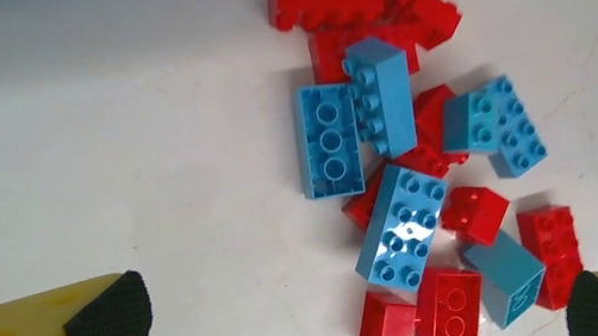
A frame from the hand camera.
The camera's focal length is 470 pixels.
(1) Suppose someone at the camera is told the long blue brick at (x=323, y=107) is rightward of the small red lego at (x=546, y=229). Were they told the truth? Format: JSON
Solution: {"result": "no"}
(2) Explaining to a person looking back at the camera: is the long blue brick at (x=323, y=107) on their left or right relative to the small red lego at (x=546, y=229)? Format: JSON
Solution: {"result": "right"}
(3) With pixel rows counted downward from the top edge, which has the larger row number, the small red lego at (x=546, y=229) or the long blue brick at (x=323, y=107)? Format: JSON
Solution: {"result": "the small red lego"}
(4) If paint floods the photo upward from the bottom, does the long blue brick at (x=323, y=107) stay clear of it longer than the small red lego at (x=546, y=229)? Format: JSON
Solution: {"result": "yes"}
